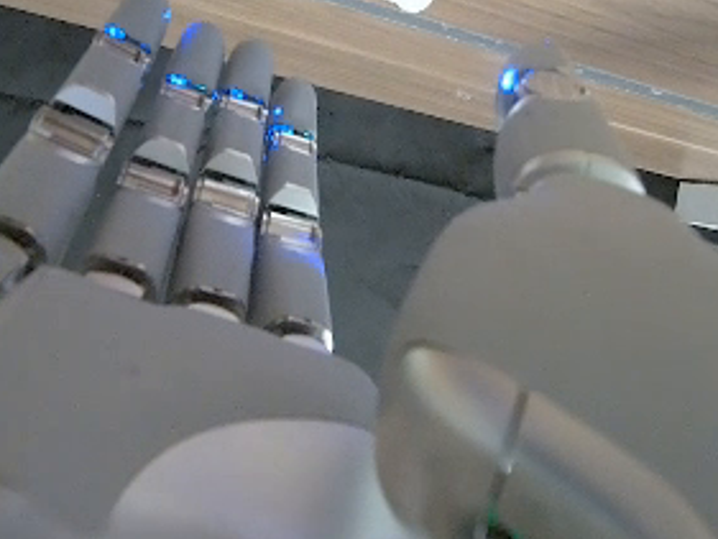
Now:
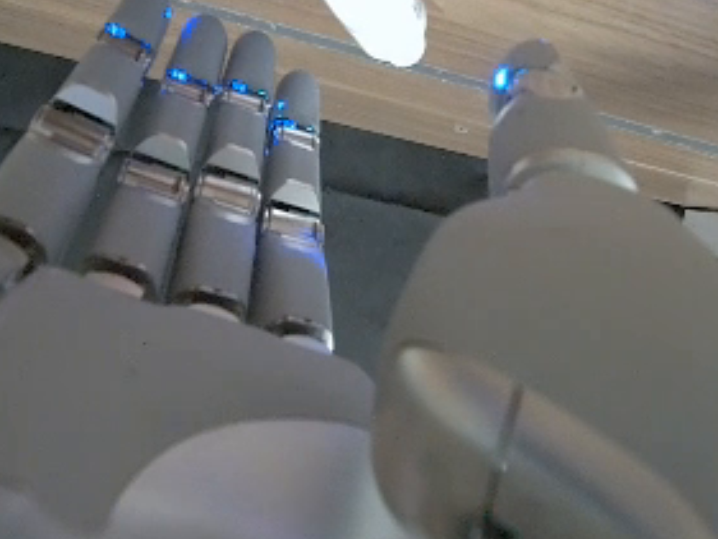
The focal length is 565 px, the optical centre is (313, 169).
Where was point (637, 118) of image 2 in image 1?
[638, 77]
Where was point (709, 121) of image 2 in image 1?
[708, 77]
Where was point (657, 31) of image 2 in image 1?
out of view
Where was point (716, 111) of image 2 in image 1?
[716, 65]
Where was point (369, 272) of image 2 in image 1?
[368, 242]
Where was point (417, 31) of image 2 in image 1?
out of view
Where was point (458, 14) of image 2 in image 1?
out of view
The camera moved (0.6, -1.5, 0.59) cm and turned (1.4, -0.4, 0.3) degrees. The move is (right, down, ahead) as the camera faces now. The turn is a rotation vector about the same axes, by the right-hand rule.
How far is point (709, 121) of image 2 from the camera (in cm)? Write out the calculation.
Match in image 1: (708, 77)
Lens distortion: small, but non-square pixels can throw off triangulation
Estimated depth ≈ 28.1 cm
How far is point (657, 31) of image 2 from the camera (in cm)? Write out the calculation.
Match in image 1: out of view, so can't triangulate
Estimated depth ≈ 18.9 cm
